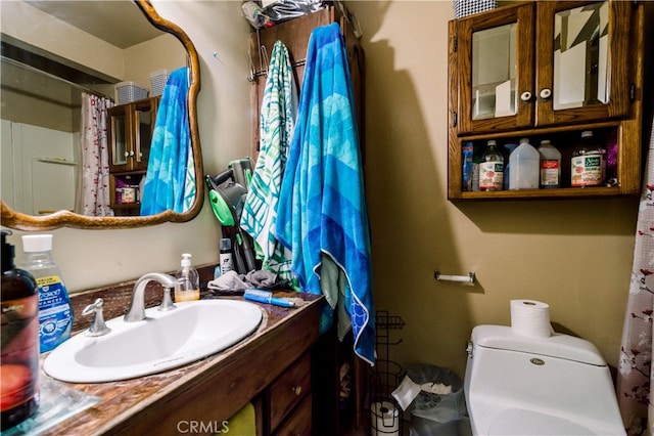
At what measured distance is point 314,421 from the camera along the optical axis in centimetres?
112

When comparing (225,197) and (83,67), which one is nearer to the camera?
(83,67)

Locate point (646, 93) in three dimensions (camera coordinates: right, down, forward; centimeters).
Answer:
(114, -44, 103)

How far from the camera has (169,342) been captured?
2.43ft

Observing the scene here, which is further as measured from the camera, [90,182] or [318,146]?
[318,146]

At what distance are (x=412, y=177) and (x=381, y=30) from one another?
2.45 ft

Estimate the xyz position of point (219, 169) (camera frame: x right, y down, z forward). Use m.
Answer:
(-0.44, -0.20, 1.16)

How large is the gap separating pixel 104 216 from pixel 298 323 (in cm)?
60

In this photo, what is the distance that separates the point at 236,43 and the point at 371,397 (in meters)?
1.71

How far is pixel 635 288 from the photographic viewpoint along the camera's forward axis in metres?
0.98

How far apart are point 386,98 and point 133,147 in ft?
3.63

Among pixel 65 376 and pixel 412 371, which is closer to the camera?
pixel 65 376

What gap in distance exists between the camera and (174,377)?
48cm

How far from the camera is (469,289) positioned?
1.30 metres

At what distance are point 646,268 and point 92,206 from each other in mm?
1699

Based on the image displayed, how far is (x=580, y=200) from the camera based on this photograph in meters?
1.12

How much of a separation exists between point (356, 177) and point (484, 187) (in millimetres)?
528

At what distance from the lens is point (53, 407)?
399 millimetres

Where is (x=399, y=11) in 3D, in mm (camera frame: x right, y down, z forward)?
(346, -990, 1380)

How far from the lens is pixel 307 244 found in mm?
976

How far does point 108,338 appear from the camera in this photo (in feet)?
2.02

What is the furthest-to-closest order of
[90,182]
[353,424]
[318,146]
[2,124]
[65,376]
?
1. [353,424]
2. [318,146]
3. [90,182]
4. [2,124]
5. [65,376]

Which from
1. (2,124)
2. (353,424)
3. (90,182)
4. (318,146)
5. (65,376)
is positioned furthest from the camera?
(353,424)
